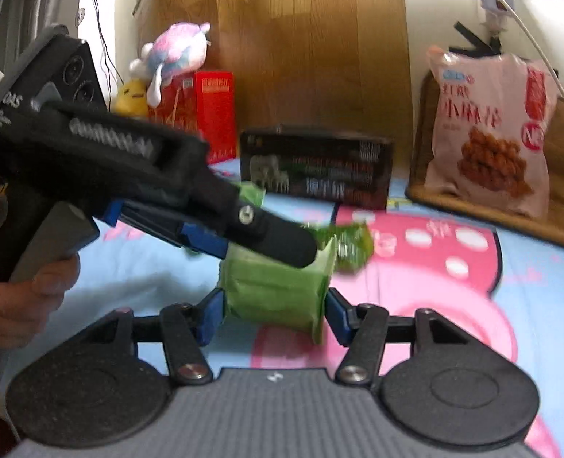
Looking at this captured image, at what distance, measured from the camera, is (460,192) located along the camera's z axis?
32.8 cm

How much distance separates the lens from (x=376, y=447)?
3.4cm

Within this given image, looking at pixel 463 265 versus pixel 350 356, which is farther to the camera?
pixel 463 265

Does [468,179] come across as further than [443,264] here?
Yes

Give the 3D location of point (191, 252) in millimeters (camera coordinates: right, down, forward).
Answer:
(-79, 21, 229)

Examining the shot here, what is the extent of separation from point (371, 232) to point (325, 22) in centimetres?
38.9

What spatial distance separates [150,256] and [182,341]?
18.3 centimetres

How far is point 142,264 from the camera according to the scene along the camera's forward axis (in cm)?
21.5

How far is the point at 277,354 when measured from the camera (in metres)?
0.138

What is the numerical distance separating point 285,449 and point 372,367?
0.032 m

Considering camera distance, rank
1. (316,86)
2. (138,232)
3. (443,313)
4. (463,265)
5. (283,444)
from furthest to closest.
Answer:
(316,86), (138,232), (463,265), (443,313), (283,444)

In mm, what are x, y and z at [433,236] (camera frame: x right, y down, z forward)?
(151, 8, 242)

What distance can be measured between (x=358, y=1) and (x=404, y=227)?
395 mm

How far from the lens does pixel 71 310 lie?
157 mm

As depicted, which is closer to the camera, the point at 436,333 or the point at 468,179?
the point at 436,333

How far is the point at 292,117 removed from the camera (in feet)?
1.649

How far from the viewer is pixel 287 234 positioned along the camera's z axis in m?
0.108

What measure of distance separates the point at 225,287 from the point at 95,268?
165 millimetres

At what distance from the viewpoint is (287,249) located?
10.9cm

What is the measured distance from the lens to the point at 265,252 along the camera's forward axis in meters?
0.106

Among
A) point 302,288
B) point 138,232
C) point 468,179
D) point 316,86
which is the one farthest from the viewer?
point 316,86

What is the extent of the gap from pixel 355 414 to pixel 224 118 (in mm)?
545

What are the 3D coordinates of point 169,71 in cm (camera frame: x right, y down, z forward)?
(-22.6, -32.0, 44.9)
